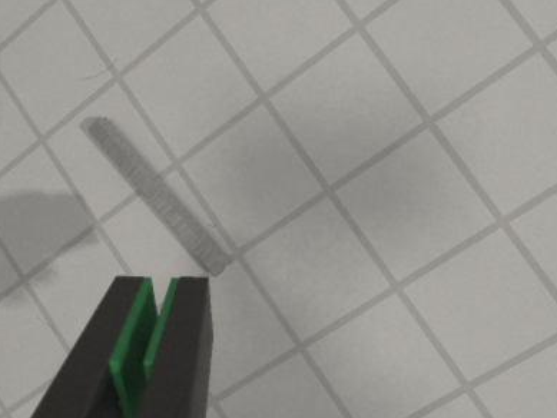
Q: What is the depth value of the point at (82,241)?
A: 156 mm
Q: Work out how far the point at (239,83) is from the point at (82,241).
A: 87 mm
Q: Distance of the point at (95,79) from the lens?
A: 150 mm
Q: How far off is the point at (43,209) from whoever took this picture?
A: 158 mm
